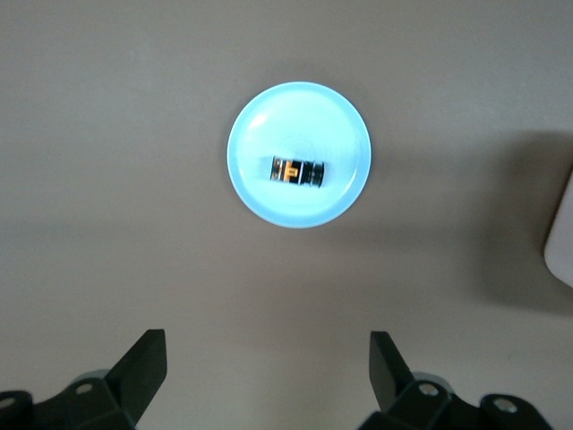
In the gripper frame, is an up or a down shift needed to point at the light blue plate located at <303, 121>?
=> up
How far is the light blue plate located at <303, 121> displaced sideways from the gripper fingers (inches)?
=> right: 1.1
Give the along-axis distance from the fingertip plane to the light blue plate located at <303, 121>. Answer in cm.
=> 30.0
